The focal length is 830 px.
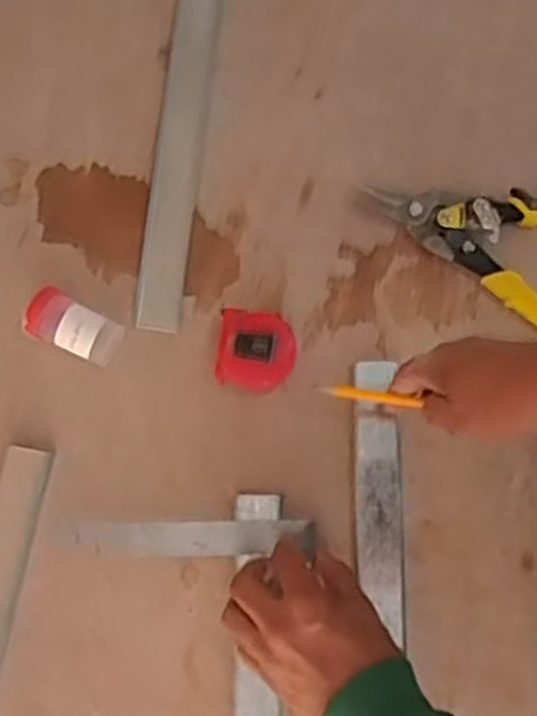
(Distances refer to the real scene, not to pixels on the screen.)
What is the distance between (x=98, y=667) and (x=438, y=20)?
23.93 inches

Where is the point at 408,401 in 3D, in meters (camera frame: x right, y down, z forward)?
(0.100, 0.031, 0.587)

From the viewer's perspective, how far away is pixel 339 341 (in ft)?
2.220

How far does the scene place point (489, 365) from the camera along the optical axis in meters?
0.516

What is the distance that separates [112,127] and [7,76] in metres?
0.104

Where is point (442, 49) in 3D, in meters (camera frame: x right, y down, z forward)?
(0.154, -0.271, 0.718)

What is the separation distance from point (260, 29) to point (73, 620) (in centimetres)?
51.7

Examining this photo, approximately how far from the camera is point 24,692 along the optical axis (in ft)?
2.064

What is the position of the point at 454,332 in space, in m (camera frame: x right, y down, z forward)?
(0.152, -0.021, 0.668)

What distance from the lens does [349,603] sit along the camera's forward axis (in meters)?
0.584

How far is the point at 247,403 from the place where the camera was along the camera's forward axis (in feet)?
2.181

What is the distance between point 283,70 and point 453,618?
1.559ft

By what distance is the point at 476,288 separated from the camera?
2.200ft

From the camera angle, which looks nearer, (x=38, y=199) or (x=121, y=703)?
(x=121, y=703)

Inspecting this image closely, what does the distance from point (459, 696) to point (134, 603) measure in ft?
0.845

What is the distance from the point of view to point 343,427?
2.168 ft

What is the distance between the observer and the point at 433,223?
0.675 m

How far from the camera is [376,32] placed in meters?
0.718

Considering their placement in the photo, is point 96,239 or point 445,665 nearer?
point 445,665

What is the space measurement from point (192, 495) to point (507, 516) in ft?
0.824
